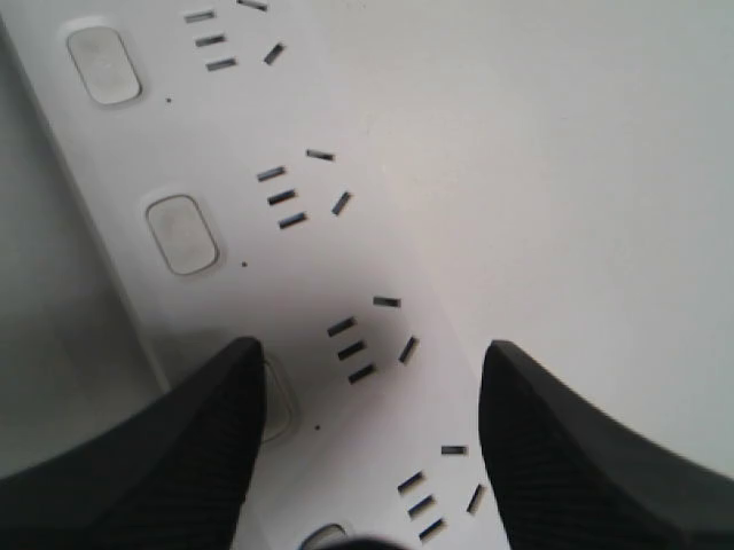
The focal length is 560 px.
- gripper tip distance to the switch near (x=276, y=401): 1.0 in
